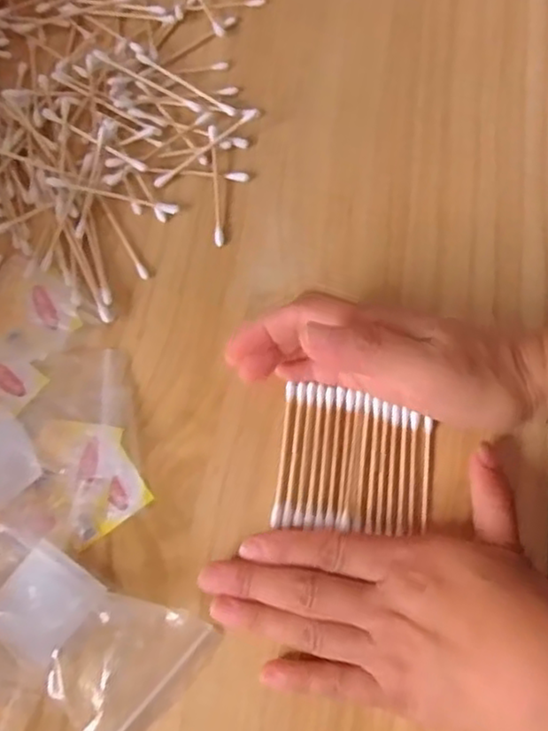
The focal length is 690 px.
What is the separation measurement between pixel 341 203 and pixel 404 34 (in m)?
0.13

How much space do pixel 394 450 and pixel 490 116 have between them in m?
0.21

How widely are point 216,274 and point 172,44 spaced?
0.16 m

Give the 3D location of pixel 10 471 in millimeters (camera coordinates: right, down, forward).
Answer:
(-126, 49, 355)

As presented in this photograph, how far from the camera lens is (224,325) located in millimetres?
372

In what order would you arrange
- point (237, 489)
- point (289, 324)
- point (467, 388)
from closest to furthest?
1. point (467, 388)
2. point (289, 324)
3. point (237, 489)

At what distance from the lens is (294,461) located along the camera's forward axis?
350 millimetres

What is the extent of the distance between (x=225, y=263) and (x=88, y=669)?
7.98 inches

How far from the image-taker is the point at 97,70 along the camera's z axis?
408mm

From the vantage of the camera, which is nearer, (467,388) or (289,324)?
(467,388)

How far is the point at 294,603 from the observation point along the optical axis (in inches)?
12.63

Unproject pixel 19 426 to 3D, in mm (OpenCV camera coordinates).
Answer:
(-126, 28, 363)

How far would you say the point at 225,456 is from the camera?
356 millimetres

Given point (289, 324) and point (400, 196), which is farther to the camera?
point (400, 196)

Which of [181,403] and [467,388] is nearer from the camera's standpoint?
[467,388]

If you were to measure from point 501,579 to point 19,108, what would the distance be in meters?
0.36

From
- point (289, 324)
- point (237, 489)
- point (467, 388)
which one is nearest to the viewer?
point (467, 388)

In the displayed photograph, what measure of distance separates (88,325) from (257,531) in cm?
14.0

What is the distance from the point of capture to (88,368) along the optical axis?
37.3 centimetres

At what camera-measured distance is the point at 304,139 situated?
0.40 meters

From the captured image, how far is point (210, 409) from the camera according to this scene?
36.2cm

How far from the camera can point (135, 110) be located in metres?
0.40

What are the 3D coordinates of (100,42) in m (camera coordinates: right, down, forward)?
(-0.108, -0.202, 0.420)
